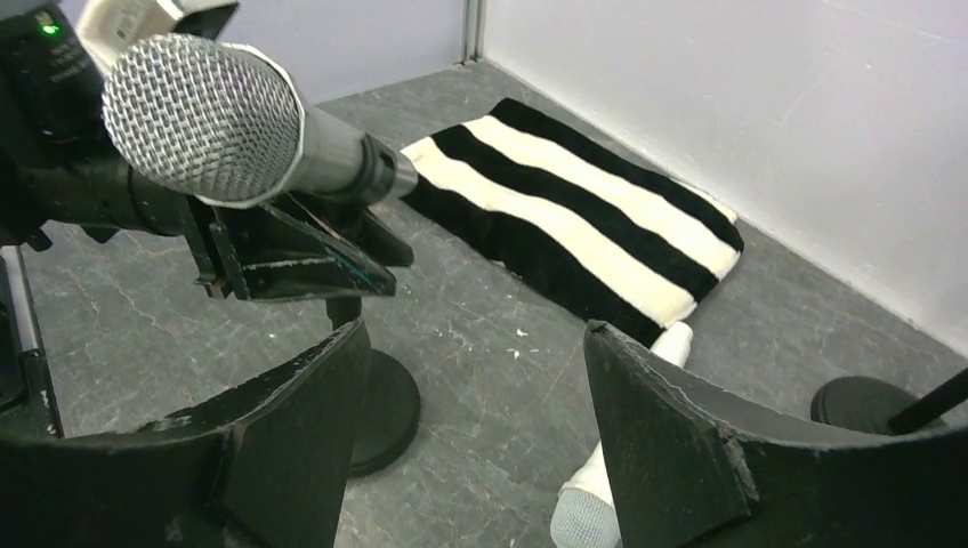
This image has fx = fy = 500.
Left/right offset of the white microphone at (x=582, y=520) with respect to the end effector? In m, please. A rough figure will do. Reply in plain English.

The lateral offset of the white microphone at (x=582, y=520) from the gripper fingertips is 0.07 meters right.

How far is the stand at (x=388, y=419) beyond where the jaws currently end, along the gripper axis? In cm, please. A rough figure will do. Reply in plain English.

In the pointing direction, the distance still to close between the jaws and the stand at (x=388, y=419) is 7 centimeters.

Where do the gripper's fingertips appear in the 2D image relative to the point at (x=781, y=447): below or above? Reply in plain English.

The gripper's fingertips appear above the point at (x=781, y=447) in the 2D image.

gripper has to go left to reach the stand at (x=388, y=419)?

yes

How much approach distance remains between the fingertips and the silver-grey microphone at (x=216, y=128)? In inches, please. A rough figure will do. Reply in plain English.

Along where the gripper points, the separation between its tips and the silver-grey microphone at (x=216, y=128) is 1 inch.

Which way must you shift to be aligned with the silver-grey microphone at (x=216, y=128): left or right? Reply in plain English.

Measured against the claw, the silver-grey microphone at (x=216, y=128) lies left.

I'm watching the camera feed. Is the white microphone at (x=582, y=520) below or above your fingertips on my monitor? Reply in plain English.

In the image, the white microphone at (x=582, y=520) is below the fingertips.

